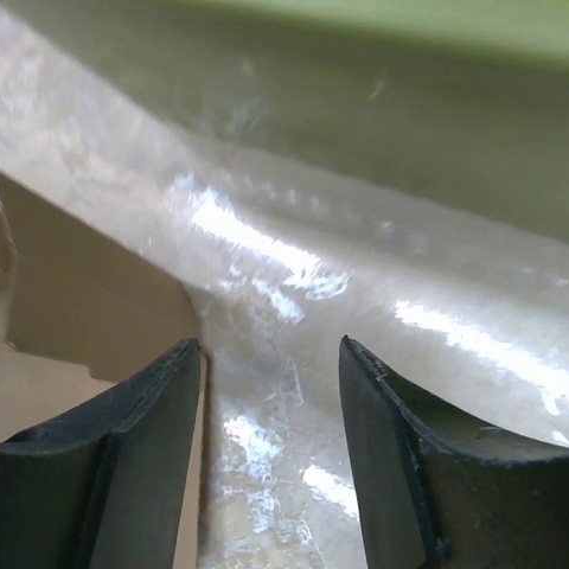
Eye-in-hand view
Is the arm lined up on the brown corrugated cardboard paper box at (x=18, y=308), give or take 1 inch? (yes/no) No.
